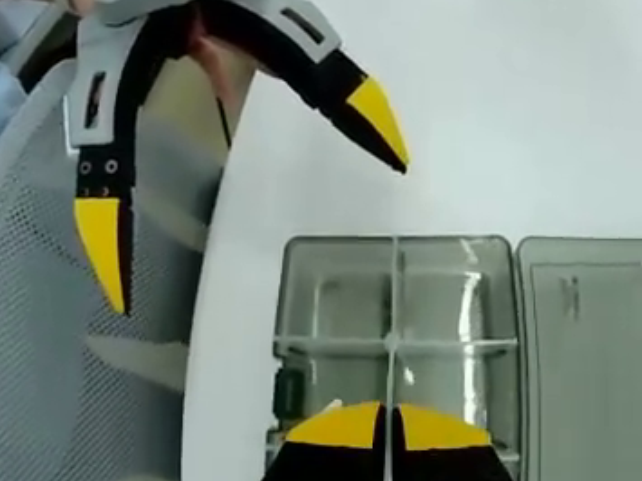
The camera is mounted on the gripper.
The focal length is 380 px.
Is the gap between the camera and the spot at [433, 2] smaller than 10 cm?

No.

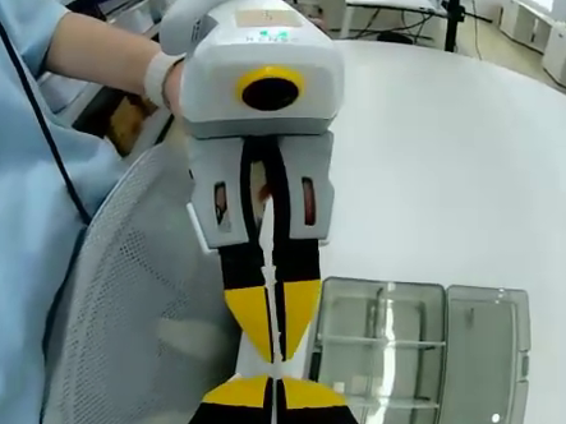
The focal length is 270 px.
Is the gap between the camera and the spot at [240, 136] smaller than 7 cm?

No.

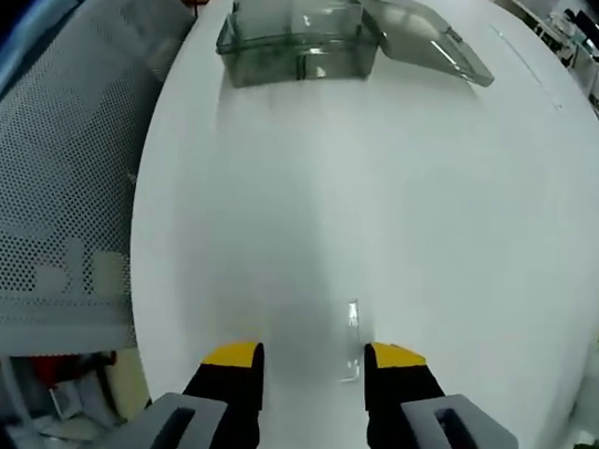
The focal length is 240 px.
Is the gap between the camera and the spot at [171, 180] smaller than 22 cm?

Yes.

